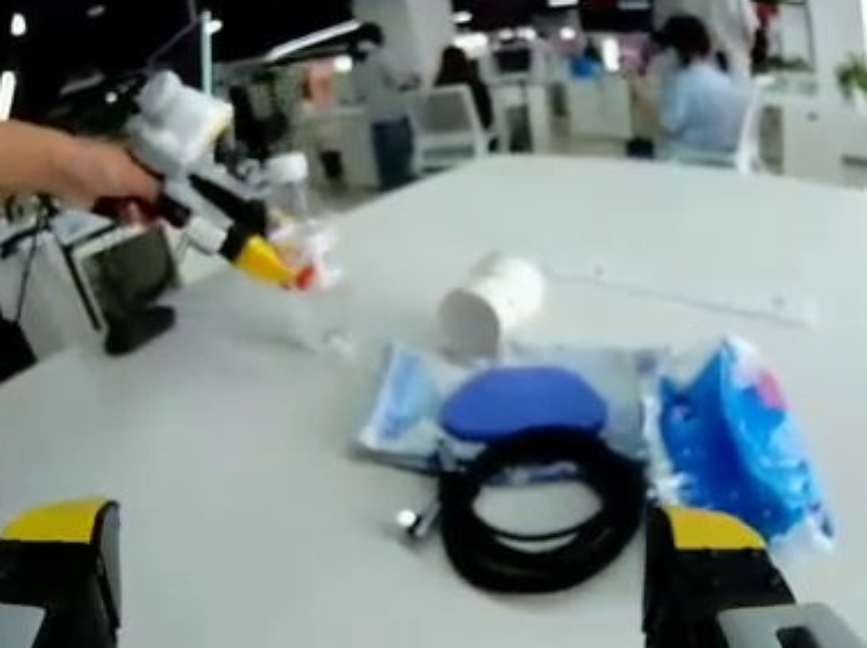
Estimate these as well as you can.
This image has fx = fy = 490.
**Question:** Stretching a string straight from the camera to each, which of the paper cup or the blue plastic packet at <732, 453> needs more string?
**Answer:** The paper cup

**Question:** With a gradient filter shading the upper part of the frame, which of the blue plastic packet at <732, 453> or the paper cup receives heavier shading?
**Answer:** The paper cup

**Question:** To nest the paper cup onto the blue plastic packet at <732, 453>, which horizontal direction must the paper cup move as the camera sees it: right or left?
**Answer:** Right

**Question:** Reading the photo row by row from the bottom, which of the blue plastic packet at <732, 453> or the paper cup would you reach first?
**Answer:** The blue plastic packet

**Question:** If a laser pointer held at the paper cup put its dot on the blue plastic packet at <732, 453>, in which direction across the image was it shining, right or left?
**Answer:** Right

**Question:** Is the claim 'the paper cup is nearer the camera than the blue plastic packet at <732, 453>' true?
**Answer:** No

